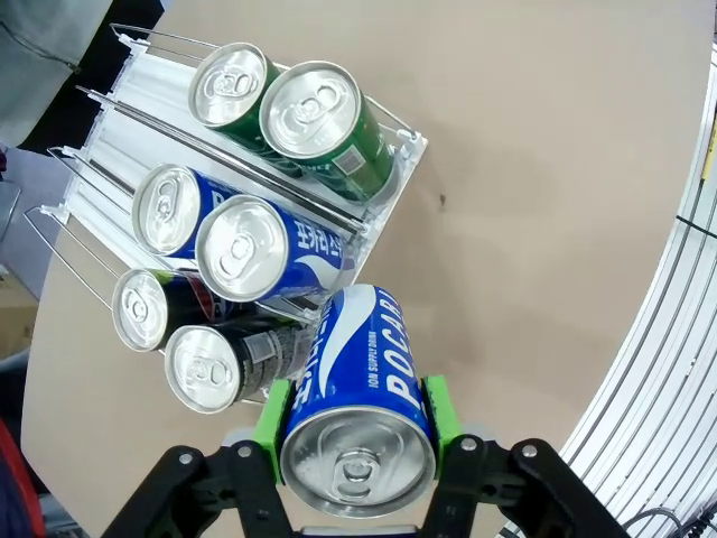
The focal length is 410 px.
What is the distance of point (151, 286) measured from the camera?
227mm

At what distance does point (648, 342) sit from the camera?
1.260 ft

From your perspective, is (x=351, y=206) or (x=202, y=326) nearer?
(x=202, y=326)

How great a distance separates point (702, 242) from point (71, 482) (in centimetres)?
90.4

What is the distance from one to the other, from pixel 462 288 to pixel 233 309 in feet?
0.565

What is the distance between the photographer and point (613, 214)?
0.279 meters

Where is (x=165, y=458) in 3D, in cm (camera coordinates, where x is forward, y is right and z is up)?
(9.5, -5.4, -5.2)

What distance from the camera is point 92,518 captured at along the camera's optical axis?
1.325 feet

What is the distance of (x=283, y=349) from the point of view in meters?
0.267

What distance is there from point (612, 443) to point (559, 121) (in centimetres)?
37.0

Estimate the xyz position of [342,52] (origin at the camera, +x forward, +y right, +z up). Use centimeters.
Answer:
(33.1, -1.6, 20.1)

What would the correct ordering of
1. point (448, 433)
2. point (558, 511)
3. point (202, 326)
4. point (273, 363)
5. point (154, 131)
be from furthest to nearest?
point (154, 131) → point (273, 363) → point (202, 326) → point (448, 433) → point (558, 511)

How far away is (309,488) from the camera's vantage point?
0.388 feet

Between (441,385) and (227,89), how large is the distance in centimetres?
18.2

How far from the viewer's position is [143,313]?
0.226 metres

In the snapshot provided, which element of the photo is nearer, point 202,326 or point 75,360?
point 202,326

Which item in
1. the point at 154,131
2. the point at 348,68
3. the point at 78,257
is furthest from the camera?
the point at 78,257

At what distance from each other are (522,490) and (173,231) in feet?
0.652

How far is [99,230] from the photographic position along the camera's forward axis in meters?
0.387

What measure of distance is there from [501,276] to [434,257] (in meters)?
0.055

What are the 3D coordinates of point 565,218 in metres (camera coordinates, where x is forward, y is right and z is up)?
(0.288, 0.161, 0.043)

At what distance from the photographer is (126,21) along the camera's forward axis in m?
0.457

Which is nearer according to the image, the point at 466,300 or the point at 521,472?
the point at 521,472
